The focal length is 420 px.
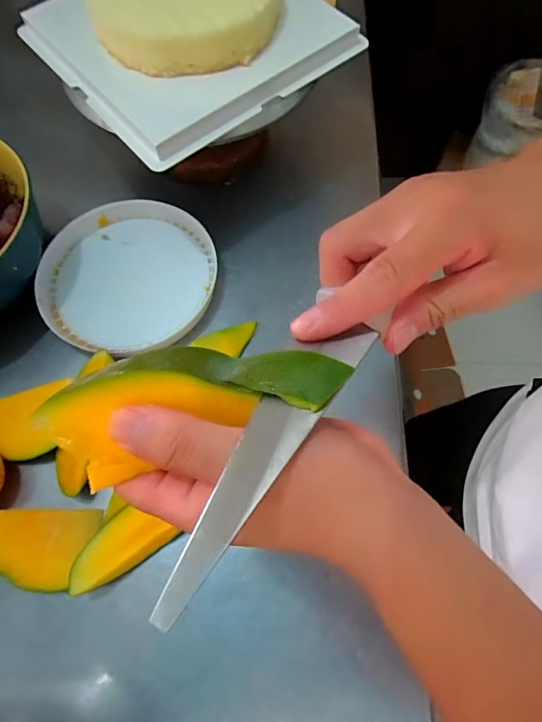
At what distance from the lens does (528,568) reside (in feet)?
0.868

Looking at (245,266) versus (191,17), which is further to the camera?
(245,266)

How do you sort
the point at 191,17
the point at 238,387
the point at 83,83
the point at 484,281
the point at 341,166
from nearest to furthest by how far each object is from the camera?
the point at 238,387 → the point at 484,281 → the point at 191,17 → the point at 83,83 → the point at 341,166

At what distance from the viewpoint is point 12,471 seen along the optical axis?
41.7 centimetres

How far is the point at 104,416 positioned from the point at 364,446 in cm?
10.2

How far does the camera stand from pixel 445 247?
0.546 feet

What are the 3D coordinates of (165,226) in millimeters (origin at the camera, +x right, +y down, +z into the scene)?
(-133, -170, 525)

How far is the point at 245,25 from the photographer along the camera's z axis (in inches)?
15.78

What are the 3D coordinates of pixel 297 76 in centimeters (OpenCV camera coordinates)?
(2.8, -30.1, 43.8)

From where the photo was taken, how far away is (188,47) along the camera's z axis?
394mm

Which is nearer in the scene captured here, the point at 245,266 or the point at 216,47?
the point at 216,47

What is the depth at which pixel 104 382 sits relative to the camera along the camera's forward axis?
0.518 ft

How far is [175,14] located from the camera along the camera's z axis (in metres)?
0.386

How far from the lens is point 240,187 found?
0.567 m

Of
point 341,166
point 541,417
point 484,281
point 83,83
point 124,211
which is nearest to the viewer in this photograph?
point 484,281

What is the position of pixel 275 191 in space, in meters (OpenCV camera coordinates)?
(0.006, -0.236, 0.579)

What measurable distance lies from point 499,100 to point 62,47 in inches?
43.22

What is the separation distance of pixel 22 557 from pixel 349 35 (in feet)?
2.037

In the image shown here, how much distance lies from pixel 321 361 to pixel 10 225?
1.515ft

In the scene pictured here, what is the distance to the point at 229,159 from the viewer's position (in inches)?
21.58

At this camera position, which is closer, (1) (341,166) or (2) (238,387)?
(2) (238,387)

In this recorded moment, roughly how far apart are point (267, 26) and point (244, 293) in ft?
0.886

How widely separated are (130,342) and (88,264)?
0.402ft
